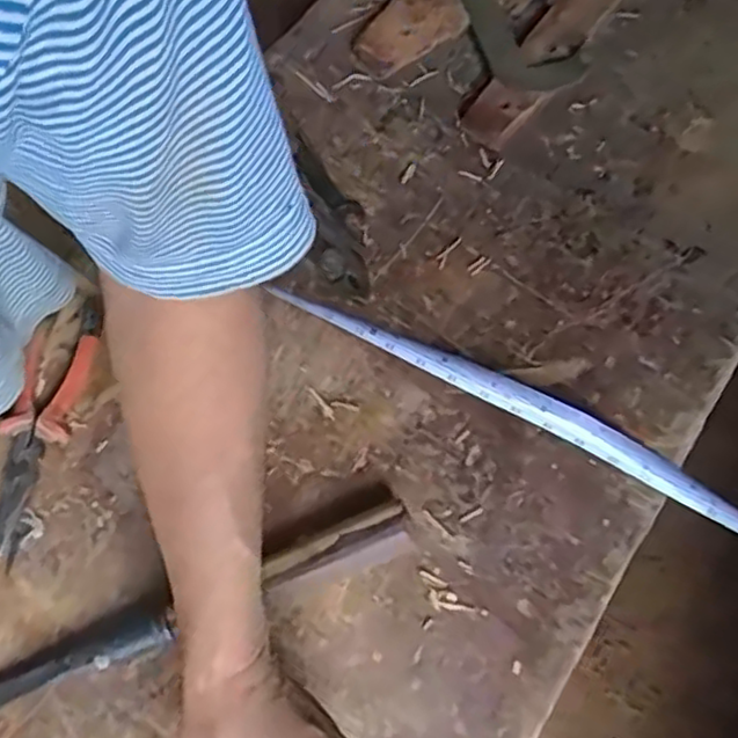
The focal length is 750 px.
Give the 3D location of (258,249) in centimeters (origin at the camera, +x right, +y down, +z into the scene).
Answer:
(-5.1, -5.6, 34.0)

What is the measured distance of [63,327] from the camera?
567mm

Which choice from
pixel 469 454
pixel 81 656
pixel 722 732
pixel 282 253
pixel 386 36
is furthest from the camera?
pixel 722 732

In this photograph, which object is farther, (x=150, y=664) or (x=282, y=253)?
(x=150, y=664)

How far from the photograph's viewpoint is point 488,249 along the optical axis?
2.017 feet

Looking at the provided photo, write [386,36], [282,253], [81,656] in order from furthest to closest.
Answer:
[386,36]
[81,656]
[282,253]

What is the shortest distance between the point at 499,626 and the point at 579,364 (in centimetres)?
19.8

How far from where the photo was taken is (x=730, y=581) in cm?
123.3

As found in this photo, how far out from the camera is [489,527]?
548 millimetres

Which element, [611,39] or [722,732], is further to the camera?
[722,732]

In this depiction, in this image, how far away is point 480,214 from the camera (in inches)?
24.62

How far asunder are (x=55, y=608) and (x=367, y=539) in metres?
0.213

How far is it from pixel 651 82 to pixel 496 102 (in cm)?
15.8

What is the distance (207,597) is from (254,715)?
0.212 feet

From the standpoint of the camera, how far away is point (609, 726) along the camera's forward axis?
1.189 meters

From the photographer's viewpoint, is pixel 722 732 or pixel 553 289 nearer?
pixel 553 289

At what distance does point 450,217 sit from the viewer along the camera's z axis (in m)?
0.623

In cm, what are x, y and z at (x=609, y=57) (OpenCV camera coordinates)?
(23.0, -29.9, 69.9)

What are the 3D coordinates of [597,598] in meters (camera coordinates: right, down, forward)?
(0.151, 0.150, 0.537)

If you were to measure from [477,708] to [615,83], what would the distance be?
530 millimetres

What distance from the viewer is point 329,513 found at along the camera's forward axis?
54.3cm

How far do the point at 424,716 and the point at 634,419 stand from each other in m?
0.252

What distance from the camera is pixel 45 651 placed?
1.630 ft
